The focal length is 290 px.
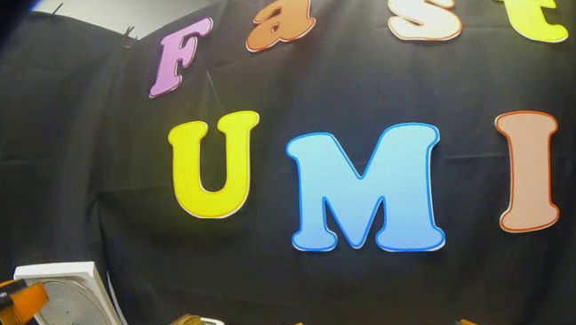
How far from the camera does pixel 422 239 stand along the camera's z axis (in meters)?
0.498

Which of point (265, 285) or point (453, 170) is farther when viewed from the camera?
point (265, 285)

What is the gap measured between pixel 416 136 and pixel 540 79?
1.180ft

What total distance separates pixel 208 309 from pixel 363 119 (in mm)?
707

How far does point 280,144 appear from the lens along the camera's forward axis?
0.666 meters

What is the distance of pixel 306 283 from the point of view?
1.974 ft

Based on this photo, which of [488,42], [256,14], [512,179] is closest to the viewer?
[512,179]

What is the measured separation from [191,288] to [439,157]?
2.499 ft

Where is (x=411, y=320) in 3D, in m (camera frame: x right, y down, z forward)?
(0.255, 0.399, 0.499)

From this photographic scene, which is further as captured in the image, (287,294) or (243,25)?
(243,25)

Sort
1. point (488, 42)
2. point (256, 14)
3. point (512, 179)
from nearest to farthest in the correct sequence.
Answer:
point (512, 179) < point (488, 42) < point (256, 14)

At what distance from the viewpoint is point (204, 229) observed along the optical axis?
0.722 meters

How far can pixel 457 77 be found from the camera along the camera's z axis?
0.524m

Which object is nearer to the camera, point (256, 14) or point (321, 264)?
point (321, 264)

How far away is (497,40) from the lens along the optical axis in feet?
1.637

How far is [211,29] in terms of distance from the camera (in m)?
0.852

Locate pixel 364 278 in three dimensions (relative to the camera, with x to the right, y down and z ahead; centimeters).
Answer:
(15.4, 28.2, 54.9)

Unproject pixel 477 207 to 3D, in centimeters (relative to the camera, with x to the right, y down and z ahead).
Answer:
(37.5, 9.5, 46.8)

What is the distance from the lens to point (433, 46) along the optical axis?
56.0 centimetres

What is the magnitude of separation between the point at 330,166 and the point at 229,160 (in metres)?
0.264

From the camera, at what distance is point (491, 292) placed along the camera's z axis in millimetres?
436

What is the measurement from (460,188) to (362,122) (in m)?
0.262

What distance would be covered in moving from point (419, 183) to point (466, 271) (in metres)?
0.240
